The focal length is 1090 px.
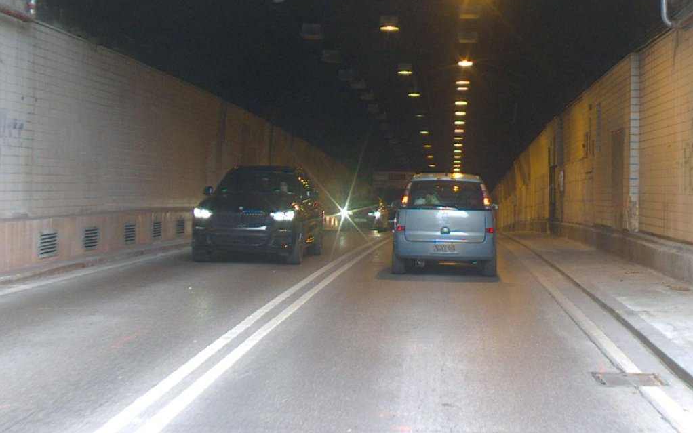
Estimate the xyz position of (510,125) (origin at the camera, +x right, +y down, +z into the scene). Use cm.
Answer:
(715, -380, 4729)

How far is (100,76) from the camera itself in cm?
2070

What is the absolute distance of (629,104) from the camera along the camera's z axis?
20.2 m

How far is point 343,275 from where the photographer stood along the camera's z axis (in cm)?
1728

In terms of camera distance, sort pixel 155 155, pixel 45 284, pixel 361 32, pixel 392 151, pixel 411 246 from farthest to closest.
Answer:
pixel 392 151, pixel 361 32, pixel 155 155, pixel 411 246, pixel 45 284

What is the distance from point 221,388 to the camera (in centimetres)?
789

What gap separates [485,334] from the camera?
10691mm

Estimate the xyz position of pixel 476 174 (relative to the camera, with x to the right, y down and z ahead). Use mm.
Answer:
(2070, -632, 17367)

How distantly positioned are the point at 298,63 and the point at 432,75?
779 cm

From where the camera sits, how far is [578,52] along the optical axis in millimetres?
24632

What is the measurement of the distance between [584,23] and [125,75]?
917 cm

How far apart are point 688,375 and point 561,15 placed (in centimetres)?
1434

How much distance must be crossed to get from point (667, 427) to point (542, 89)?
2729 cm

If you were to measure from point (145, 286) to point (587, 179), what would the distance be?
48.1 ft

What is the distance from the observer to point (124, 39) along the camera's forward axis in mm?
21947

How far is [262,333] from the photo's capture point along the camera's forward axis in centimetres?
1061

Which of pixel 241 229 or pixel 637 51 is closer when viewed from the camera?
pixel 241 229

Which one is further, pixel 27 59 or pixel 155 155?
pixel 155 155

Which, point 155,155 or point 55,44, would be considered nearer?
point 55,44

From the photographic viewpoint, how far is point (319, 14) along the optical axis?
2612 centimetres

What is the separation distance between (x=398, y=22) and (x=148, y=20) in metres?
7.03

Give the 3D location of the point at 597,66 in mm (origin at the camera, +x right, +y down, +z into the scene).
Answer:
(5890, -3360, 25296)

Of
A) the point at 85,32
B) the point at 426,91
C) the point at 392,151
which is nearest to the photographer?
the point at 85,32
